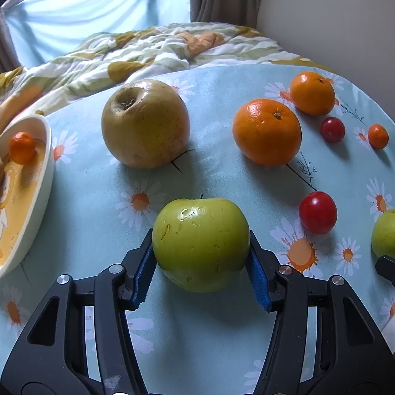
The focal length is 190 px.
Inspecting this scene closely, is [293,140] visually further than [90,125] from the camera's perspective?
No

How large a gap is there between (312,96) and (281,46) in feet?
3.372

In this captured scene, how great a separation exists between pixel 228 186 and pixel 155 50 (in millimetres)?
745

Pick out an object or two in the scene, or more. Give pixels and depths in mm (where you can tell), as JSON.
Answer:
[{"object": "quilt", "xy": [157, 46]}, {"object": "white plate", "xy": [46, 170], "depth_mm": 115}, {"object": "brownish pear", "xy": [145, 123], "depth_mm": 109}, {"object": "small mandarin", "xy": [22, 147]}, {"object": "daisy-print tablecloth", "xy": [87, 212], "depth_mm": 137}]

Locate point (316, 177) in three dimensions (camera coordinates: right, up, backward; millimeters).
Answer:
(111, 17, -149)

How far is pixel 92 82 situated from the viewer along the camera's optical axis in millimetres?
459

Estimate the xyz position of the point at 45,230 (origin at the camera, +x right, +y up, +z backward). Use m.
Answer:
(-0.140, -0.033, -0.129)

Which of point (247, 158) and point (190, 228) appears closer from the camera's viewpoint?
point (190, 228)

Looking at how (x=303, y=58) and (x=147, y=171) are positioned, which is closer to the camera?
(x=147, y=171)

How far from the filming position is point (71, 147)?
0.164 m

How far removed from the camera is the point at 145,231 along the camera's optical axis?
13.1cm

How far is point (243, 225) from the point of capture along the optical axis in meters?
0.090

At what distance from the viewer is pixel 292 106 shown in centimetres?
18.8

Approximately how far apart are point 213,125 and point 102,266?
15.7cm

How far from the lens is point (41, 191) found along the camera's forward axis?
0.109m

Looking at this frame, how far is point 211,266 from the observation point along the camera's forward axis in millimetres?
79

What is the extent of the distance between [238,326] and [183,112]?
6.12 inches

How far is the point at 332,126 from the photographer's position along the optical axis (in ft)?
0.492
